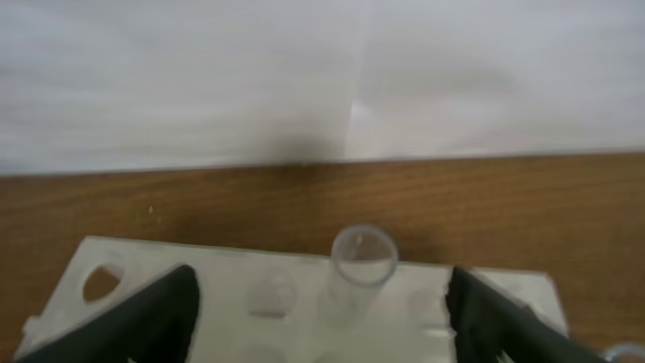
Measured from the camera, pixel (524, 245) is 231 mm away.
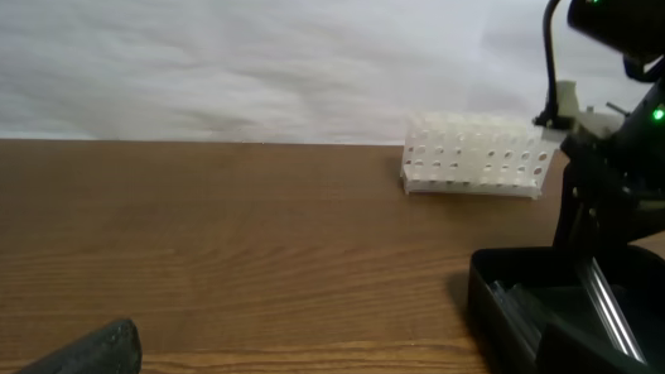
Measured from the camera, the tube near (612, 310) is 310 mm away.
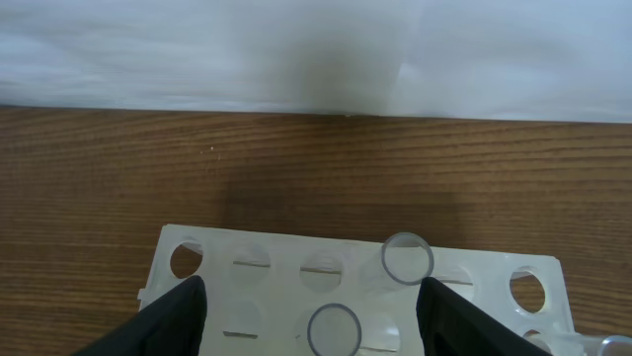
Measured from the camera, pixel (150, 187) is 262 mm away.
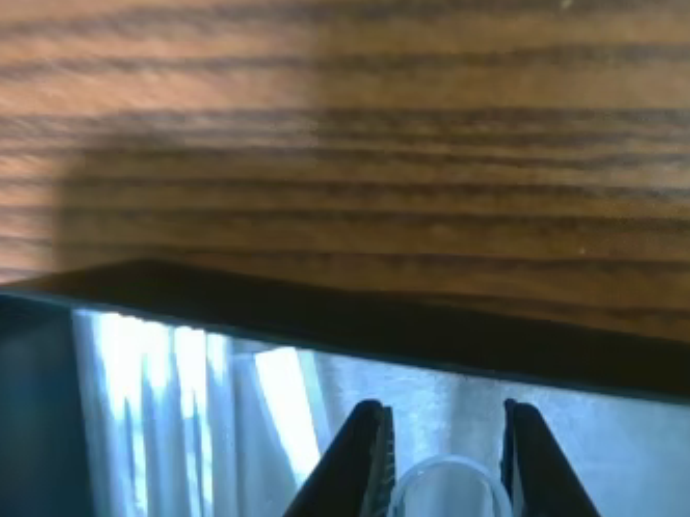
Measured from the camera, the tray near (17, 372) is 149 mm away.
